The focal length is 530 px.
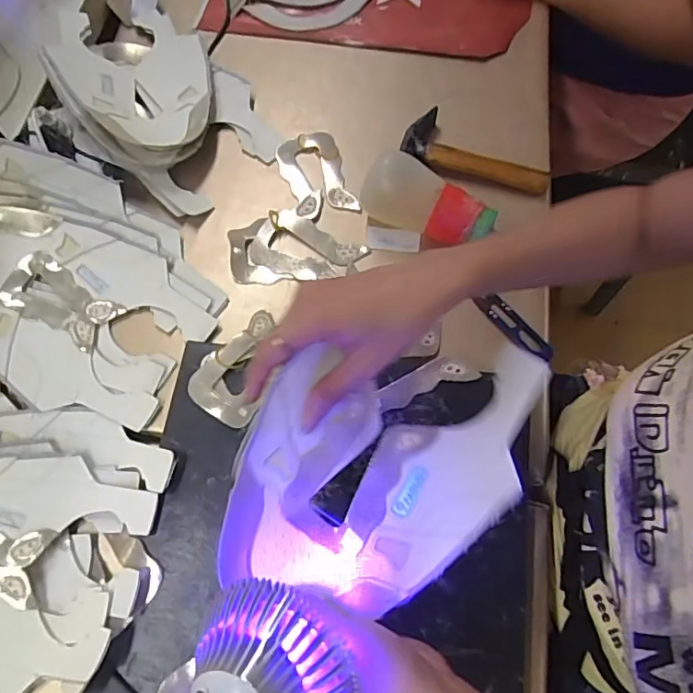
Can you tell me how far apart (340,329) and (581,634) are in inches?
12.98

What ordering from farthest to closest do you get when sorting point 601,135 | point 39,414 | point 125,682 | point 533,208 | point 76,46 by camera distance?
point 601,135
point 76,46
point 533,208
point 39,414
point 125,682

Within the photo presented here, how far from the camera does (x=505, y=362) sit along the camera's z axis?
390 mm

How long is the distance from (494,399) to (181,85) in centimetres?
49.4

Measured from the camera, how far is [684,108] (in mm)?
734

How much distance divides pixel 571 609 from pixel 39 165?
61.7 centimetres

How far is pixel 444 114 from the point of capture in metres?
0.584

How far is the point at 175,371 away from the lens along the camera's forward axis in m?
0.492

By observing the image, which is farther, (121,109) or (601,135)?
(601,135)

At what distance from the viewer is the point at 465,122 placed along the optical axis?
578 mm

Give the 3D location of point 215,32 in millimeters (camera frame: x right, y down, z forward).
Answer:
(-161, -386, 655)

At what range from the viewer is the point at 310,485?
0.357 meters

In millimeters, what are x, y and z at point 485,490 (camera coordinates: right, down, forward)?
(92, 96, 350)

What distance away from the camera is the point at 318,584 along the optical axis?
0.333 metres

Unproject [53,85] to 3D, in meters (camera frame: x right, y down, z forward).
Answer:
(-0.302, -0.270, 0.548)

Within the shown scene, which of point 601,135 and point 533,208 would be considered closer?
point 533,208

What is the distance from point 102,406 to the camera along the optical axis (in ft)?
1.570

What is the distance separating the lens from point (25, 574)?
1.372 ft

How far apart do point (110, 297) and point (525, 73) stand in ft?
1.665

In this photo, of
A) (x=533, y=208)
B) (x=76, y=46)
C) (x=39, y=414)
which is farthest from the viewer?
(x=76, y=46)

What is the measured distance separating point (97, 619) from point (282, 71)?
1.943 ft

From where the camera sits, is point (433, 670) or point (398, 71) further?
point (398, 71)

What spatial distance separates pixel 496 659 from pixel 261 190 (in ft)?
1.557
